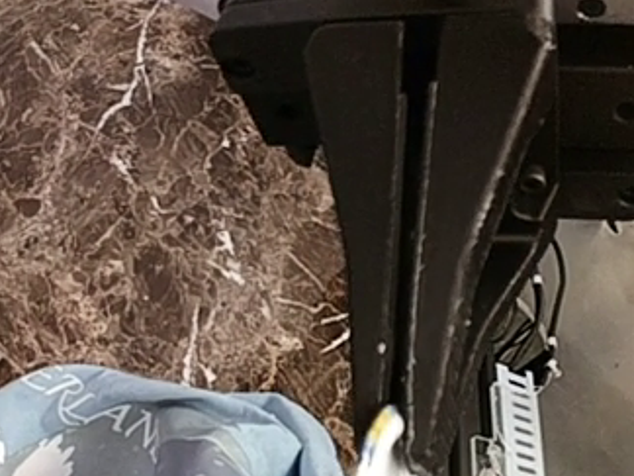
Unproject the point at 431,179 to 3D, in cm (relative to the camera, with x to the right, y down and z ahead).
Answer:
(1.9, -1.0, 11.2)

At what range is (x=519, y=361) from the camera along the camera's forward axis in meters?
0.520

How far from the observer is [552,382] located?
0.523m

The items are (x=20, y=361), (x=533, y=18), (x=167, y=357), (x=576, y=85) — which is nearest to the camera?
(x=533, y=18)

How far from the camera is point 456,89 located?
0.372ft

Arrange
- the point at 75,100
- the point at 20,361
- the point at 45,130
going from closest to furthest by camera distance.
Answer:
1. the point at 20,361
2. the point at 45,130
3. the point at 75,100

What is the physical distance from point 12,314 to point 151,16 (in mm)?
326

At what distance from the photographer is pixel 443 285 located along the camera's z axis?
107 millimetres

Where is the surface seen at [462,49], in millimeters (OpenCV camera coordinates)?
(25, -34, 115)

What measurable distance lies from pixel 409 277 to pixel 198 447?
0.407ft

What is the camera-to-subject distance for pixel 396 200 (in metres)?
0.113

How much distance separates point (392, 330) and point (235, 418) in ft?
0.446

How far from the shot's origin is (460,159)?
11.1 centimetres

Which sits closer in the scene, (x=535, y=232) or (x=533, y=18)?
(x=533, y=18)

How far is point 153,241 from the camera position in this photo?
0.425 meters

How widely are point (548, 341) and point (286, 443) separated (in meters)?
0.382

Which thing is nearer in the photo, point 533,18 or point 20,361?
point 533,18

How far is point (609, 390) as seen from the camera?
21.80 inches

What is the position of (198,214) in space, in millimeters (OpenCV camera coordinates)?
(-81, -16, 457)

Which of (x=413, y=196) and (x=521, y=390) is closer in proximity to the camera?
(x=413, y=196)

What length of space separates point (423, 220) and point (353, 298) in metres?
0.018

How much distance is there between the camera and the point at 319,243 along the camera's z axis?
19.51 inches

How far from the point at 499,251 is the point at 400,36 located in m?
0.052
